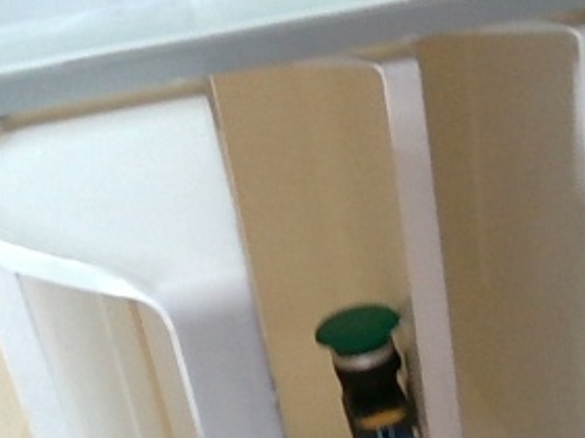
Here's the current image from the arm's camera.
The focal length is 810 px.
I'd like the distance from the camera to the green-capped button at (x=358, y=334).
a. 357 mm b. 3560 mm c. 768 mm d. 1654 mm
a
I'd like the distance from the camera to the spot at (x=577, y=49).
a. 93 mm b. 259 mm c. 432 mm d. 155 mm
b
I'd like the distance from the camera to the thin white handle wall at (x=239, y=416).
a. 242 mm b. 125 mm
b
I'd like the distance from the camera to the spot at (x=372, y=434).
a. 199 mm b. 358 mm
b
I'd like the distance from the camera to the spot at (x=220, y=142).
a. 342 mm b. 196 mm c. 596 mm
b
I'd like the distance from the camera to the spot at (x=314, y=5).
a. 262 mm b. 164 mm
a
